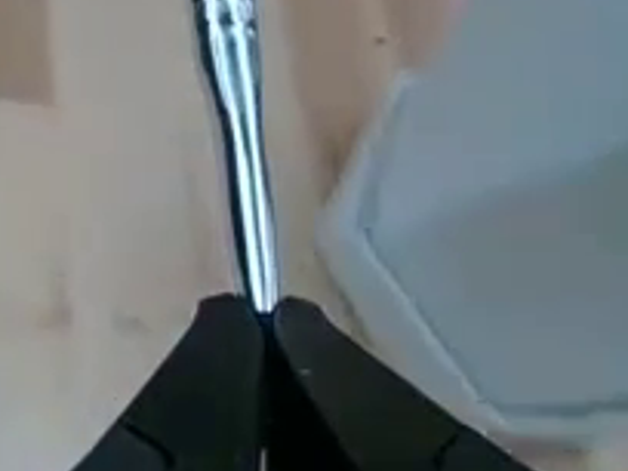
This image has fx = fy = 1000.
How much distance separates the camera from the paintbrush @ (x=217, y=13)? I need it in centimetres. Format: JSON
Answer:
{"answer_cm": 11.2}
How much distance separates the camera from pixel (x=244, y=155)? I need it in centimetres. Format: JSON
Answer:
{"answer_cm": 10.8}
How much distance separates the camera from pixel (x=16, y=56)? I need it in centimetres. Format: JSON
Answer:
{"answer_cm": 29.0}
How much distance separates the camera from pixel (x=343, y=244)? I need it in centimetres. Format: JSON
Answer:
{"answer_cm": 30.3}
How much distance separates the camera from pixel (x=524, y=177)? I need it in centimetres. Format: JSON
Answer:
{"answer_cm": 23.9}
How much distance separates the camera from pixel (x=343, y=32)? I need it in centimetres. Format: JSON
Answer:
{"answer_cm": 36.9}
